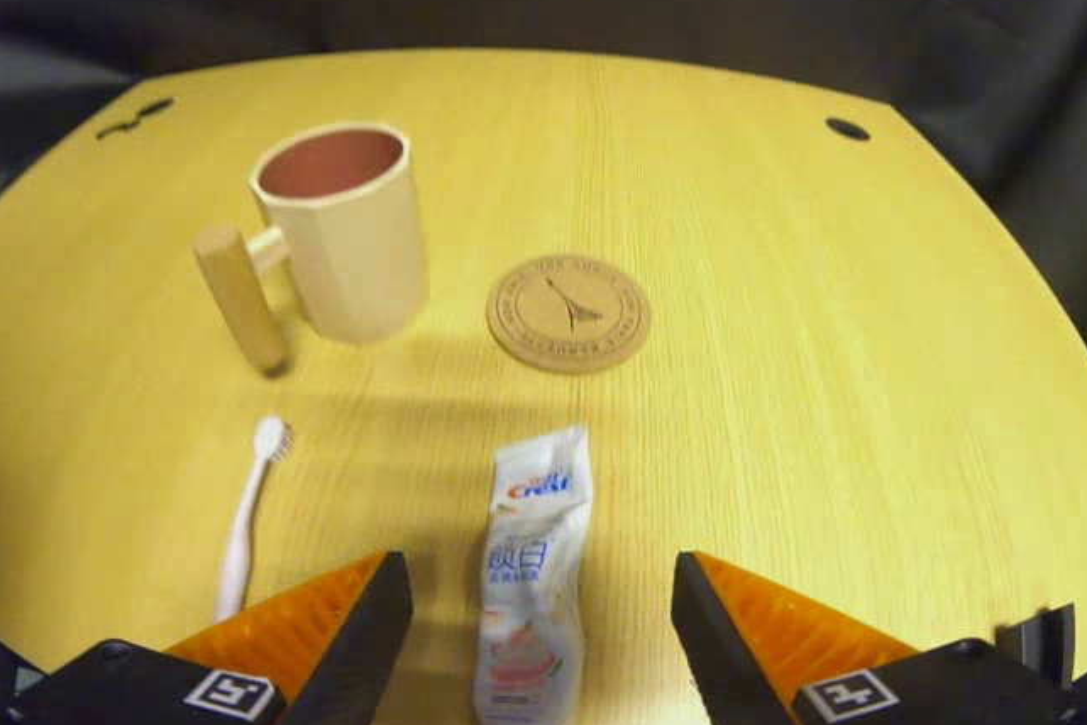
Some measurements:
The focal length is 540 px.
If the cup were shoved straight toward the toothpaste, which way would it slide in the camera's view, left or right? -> right
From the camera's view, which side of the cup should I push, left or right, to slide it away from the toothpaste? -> right
